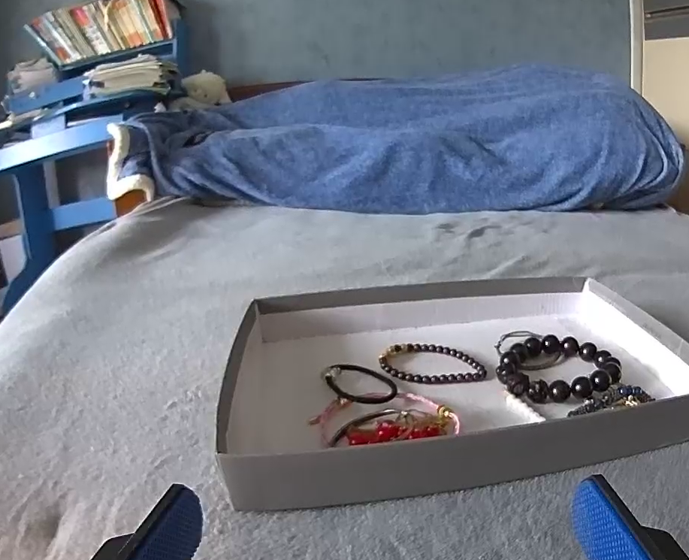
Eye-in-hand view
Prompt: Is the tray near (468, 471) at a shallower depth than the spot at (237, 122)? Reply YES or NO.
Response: YES

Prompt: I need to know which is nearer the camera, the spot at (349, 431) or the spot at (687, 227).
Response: spot at (349, 431)

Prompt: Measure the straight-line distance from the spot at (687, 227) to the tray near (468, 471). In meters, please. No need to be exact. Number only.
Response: 0.94

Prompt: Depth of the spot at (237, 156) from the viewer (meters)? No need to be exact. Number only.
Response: 1.01

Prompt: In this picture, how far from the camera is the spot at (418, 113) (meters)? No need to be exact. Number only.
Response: 1.14

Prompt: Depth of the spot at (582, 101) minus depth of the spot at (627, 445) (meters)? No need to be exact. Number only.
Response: 0.80

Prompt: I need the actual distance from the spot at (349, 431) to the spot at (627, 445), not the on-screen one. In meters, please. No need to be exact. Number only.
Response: 0.15

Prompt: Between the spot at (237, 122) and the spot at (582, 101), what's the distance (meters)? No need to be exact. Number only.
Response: 0.92

